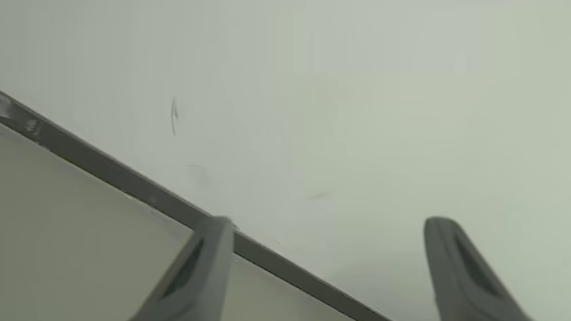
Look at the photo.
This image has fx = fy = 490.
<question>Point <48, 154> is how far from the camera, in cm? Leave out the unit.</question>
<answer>79.1</answer>
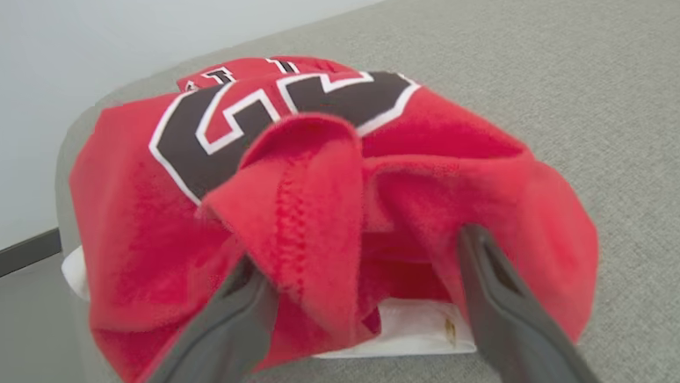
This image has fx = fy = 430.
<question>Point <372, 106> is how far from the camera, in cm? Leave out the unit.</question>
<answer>12.7</answer>
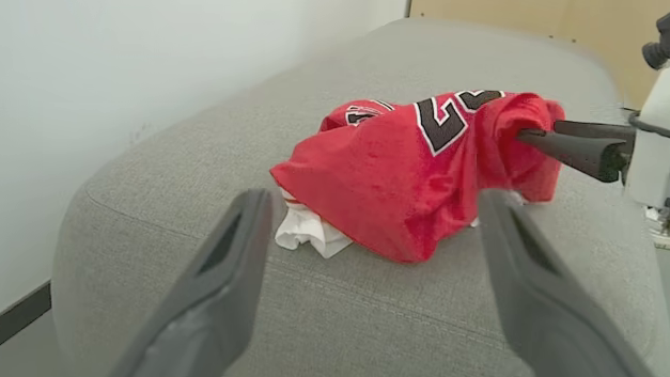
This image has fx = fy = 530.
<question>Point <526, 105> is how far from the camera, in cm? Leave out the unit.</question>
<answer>37.0</answer>
